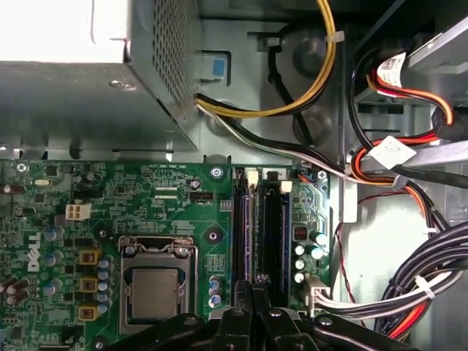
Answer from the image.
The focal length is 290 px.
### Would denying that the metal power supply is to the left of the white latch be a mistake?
Yes.

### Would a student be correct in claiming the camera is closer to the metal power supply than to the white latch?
Yes.

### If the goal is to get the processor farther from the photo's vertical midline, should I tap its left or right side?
Right.

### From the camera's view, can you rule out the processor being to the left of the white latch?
No.

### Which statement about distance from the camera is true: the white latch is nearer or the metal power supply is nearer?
The metal power supply is nearer.

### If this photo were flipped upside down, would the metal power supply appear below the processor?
Yes.

